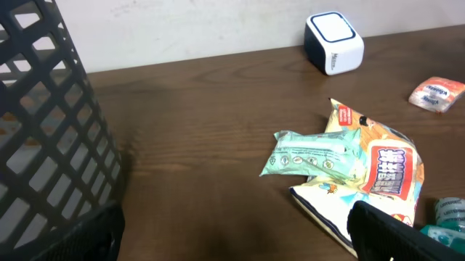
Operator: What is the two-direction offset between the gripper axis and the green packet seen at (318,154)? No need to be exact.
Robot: 4 inches right, then 3 inches down
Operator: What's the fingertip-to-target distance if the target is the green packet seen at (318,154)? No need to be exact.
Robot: about 8 inches
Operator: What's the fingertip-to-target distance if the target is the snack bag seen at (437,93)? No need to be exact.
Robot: about 17 inches
